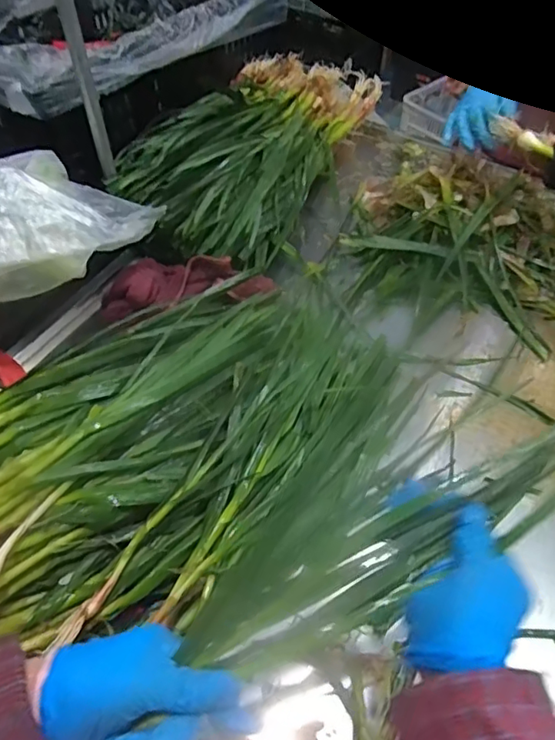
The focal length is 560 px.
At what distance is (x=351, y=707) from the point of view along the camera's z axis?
1.706ft

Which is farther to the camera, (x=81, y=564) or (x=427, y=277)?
(x=427, y=277)

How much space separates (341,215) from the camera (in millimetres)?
970

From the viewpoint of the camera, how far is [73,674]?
349mm

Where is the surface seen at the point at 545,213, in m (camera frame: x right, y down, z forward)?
(0.436, -0.255, 0.909)

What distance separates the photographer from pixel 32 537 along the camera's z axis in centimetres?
52.9

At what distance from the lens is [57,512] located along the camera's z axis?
540 millimetres

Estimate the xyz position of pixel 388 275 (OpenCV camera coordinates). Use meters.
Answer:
(0.169, -0.144, 0.852)

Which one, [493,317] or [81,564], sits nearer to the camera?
[81,564]

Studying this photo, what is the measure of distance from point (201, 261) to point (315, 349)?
0.723 feet

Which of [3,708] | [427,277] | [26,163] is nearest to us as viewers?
[3,708]

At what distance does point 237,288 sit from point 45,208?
0.25 m

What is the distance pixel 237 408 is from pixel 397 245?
411mm

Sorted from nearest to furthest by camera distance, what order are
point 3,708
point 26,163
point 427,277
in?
point 3,708 < point 26,163 < point 427,277

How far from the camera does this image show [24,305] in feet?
2.52

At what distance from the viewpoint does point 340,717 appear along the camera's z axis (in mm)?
517

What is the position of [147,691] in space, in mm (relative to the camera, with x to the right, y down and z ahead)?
(-83, 205, 357)

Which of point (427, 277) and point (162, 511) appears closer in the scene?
point (162, 511)

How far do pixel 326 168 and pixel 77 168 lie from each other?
0.42 meters

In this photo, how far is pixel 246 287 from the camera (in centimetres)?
75.5

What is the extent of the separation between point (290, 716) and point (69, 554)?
0.847 ft

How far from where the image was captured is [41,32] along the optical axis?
1.12 m

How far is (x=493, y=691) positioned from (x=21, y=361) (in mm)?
688
